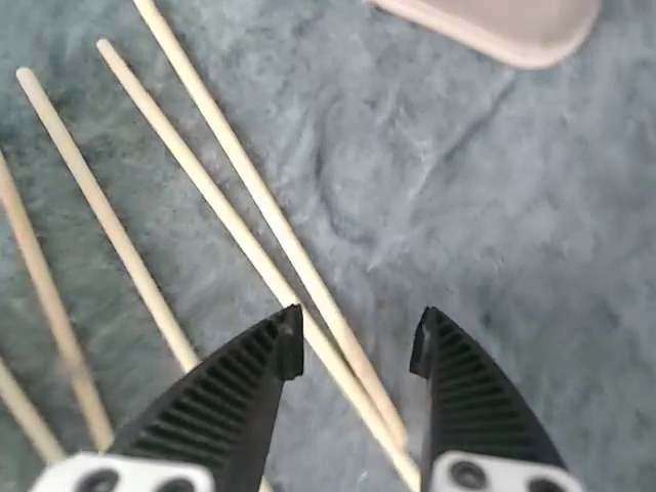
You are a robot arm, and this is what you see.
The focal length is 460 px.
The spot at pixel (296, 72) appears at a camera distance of 163mm.
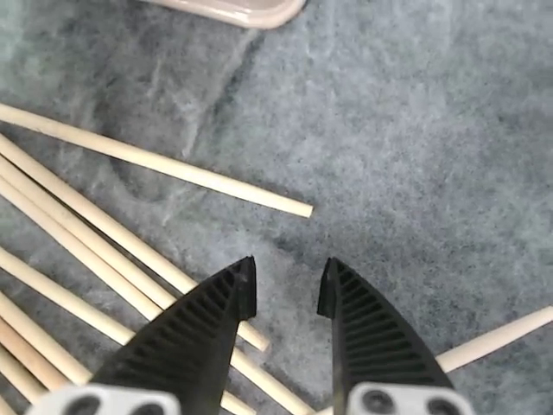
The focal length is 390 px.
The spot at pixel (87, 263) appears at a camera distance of 147mm.
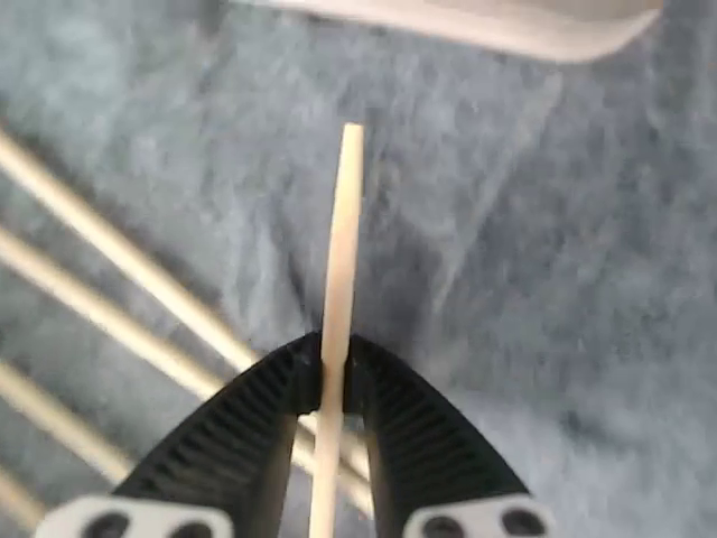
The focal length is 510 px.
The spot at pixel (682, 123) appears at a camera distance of 107mm.
